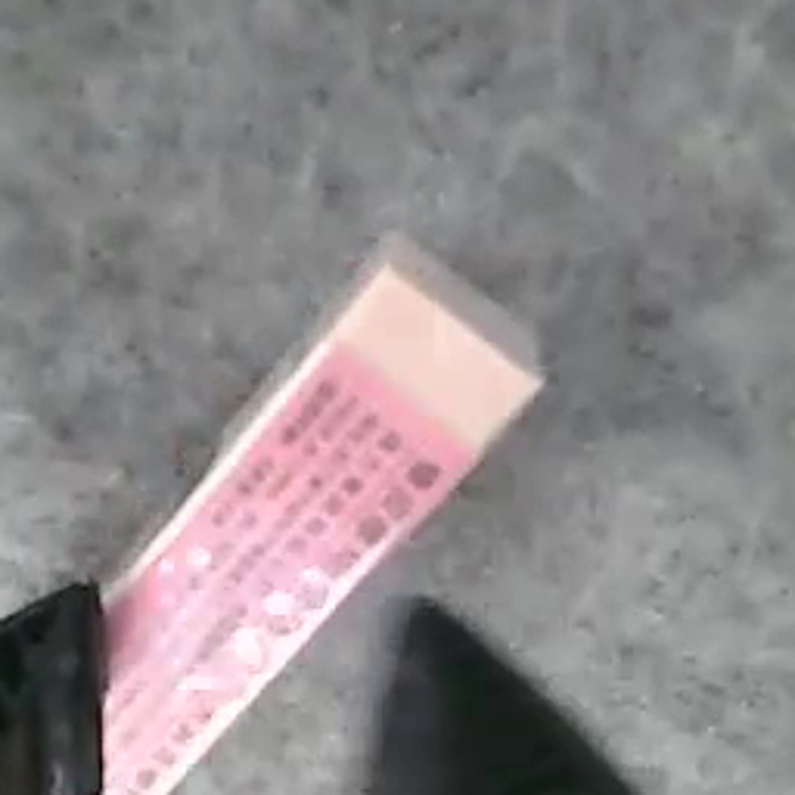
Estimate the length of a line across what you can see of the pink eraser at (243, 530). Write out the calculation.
Real span ≈ 1.8 cm
Endpoints: (193, 489), (337, 607)
Span in pixels = sqrt((337 - 193)^2 + (607 - 489)^2) = 186 px
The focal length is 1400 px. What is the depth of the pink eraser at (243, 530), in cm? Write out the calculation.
Depth = focal length * real span / span in pixels = 1400 * 1.8 / 186 = 13.5 cm
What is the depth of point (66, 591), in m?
0.133
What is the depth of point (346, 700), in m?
0.139
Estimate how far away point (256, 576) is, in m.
0.131
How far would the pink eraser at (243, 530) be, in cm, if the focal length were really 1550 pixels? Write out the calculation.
Depth = focal length * real span / span in pixels = 1550 * 1.8 / 186 = 15.0 cm
